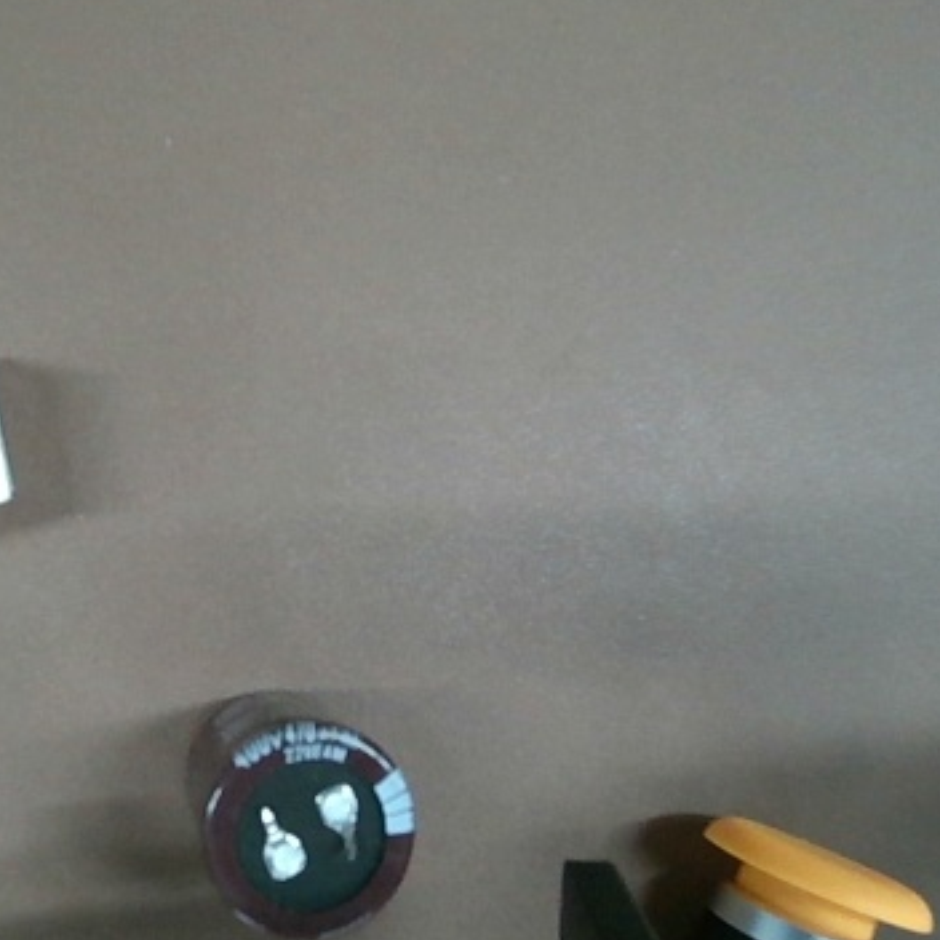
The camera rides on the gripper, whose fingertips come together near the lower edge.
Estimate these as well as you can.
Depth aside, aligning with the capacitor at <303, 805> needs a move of 0.7 cm right and 2.6 cm up.
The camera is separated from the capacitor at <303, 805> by 14.2 cm.
